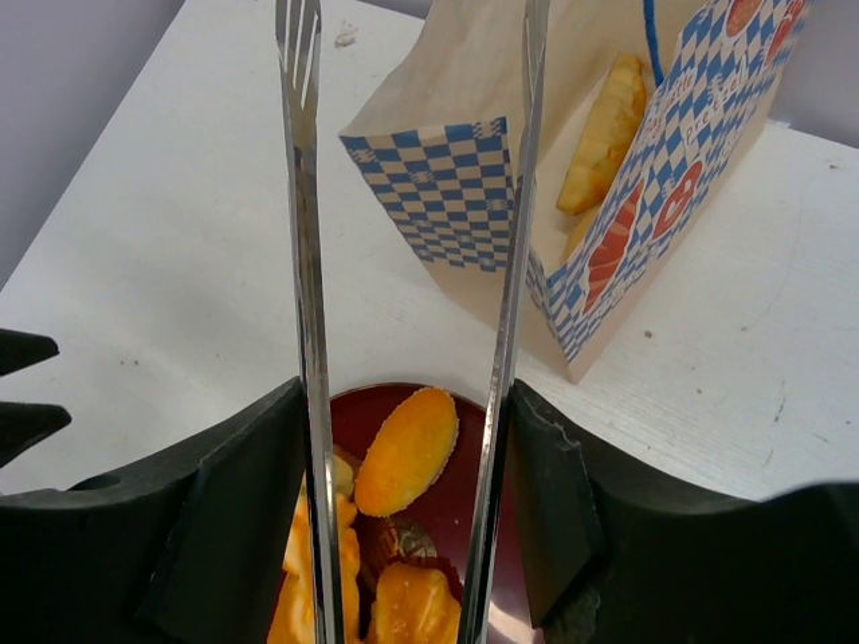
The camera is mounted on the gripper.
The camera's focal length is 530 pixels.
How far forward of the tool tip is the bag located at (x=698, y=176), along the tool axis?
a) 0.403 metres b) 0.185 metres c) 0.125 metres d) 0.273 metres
b)
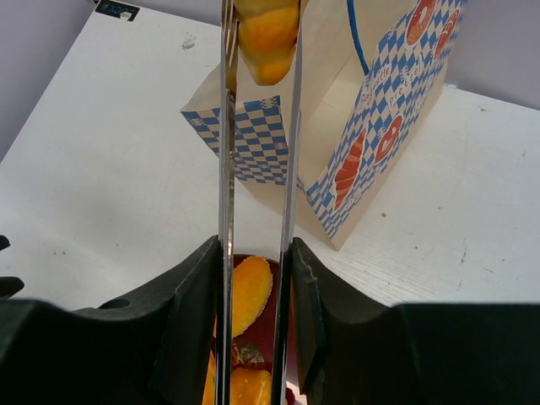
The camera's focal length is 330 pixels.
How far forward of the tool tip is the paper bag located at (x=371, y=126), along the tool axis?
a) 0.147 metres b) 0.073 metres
a)
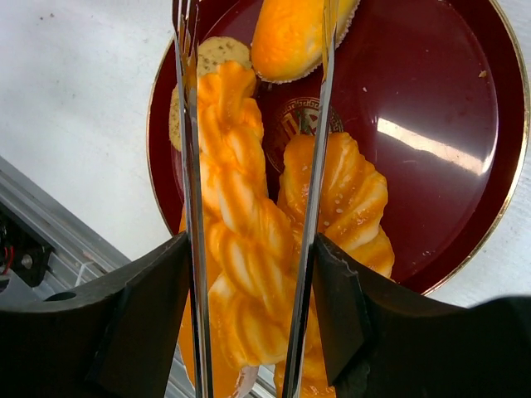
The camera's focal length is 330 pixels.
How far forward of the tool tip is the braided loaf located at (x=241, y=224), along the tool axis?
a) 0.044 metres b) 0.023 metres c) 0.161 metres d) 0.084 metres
a)
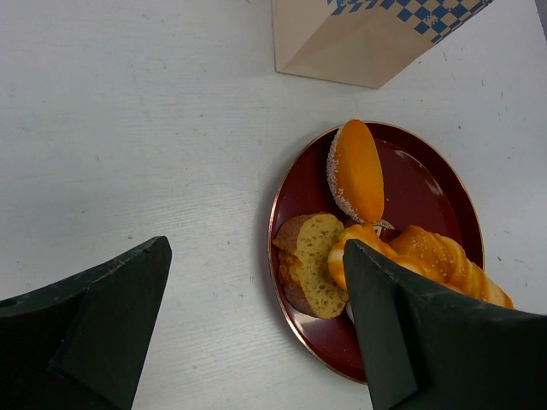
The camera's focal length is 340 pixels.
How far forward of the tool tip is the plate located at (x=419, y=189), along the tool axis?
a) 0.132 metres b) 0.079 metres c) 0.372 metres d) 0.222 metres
d)
